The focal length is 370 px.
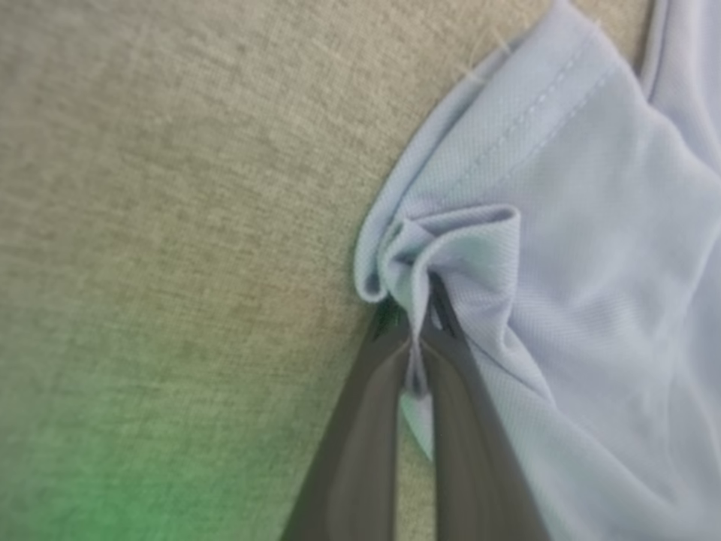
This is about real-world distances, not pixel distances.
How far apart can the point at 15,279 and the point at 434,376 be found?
7.6cm

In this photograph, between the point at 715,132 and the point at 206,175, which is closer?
the point at 206,175

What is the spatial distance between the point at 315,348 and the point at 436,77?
0.068 meters

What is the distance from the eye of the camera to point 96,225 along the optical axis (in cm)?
6.6

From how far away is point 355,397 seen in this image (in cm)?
6.6

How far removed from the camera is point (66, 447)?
73 millimetres

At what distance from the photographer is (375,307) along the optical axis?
9.0cm

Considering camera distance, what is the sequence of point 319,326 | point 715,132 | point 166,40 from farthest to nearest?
point 715,132 → point 319,326 → point 166,40

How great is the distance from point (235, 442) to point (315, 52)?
0.083m

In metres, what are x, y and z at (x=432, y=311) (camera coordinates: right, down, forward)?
(0.017, 0.009, 0.084)

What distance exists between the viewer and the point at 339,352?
0.297ft

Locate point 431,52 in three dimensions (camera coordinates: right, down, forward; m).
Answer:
(0.015, -0.048, 0.077)

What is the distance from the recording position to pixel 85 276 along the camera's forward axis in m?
0.068

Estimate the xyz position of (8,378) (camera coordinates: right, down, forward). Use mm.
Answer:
(-61, 19, 68)

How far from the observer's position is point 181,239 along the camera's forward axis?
0.070m

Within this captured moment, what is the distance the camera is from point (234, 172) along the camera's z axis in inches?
2.80

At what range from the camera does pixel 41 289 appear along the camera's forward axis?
0.218 feet

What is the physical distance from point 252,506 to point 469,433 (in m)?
0.058

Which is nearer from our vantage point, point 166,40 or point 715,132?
point 166,40

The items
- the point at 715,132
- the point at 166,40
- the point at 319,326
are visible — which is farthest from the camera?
the point at 715,132

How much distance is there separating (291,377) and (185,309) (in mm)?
28

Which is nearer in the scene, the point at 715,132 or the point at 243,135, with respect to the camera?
the point at 243,135

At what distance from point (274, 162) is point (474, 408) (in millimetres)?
59
